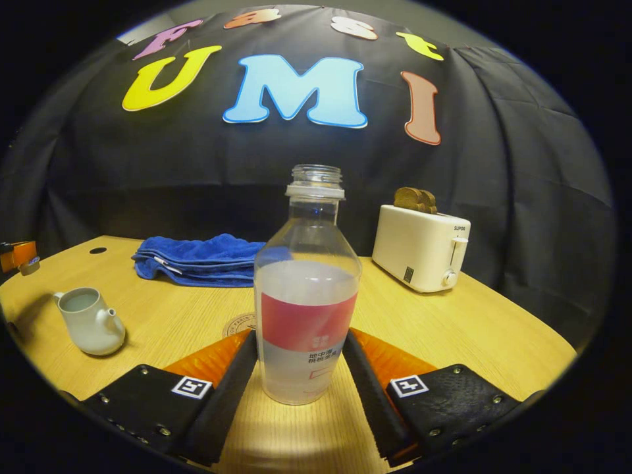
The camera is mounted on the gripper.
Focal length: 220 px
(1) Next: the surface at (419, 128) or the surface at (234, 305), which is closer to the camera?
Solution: The surface at (234, 305)
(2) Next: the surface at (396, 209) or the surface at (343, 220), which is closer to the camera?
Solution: The surface at (396, 209)
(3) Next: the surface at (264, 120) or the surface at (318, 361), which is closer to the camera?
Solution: The surface at (318, 361)
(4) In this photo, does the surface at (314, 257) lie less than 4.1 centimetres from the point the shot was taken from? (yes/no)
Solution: No
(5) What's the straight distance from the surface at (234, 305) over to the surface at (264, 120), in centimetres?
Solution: 45.9 centimetres
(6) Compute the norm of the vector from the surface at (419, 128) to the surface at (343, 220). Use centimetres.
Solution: 38.8 centimetres
